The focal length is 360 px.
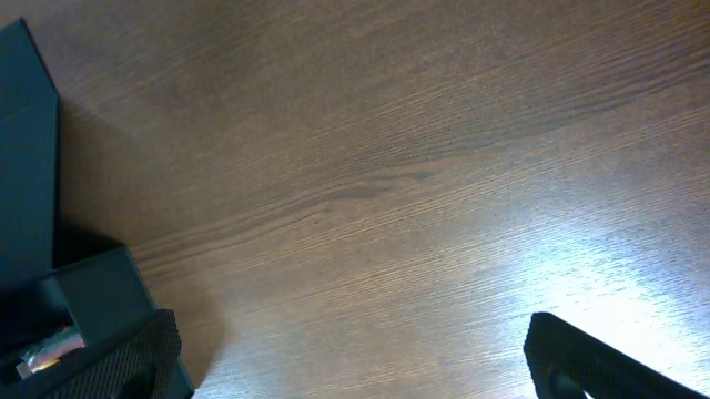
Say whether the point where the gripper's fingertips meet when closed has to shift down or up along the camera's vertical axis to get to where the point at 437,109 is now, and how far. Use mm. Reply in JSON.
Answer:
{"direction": "up", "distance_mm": 112}

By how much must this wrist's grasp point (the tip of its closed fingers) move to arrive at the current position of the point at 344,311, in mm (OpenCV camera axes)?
(-7, 78, 261)

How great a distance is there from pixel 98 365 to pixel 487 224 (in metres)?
0.306

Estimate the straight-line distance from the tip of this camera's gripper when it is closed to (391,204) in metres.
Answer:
0.241

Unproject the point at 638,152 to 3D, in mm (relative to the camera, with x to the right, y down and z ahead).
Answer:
(237, -38, 294)

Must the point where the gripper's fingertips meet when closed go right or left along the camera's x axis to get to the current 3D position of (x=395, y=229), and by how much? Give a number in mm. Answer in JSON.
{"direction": "right", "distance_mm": 41}

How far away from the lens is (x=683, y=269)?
1.000 ft

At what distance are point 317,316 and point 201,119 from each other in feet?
0.736

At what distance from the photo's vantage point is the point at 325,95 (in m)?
0.324

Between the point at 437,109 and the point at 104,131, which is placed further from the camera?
the point at 104,131

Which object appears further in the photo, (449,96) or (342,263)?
(342,263)

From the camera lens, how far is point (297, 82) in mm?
325

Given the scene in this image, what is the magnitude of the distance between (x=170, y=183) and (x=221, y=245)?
8.1cm

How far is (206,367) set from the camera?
390mm

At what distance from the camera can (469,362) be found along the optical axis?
346 mm

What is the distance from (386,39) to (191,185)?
232 millimetres

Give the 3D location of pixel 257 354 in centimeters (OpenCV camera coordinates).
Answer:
(-9.9, 16.4, 37.8)

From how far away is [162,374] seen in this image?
88 millimetres

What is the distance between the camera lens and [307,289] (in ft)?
1.172

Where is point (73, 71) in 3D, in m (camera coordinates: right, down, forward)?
(-0.277, -0.127, 0.356)

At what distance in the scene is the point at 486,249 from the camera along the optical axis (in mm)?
326

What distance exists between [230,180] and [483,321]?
277 mm

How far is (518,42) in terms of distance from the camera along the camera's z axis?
0.294 m

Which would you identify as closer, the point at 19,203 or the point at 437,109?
the point at 437,109

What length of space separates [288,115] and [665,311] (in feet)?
1.235
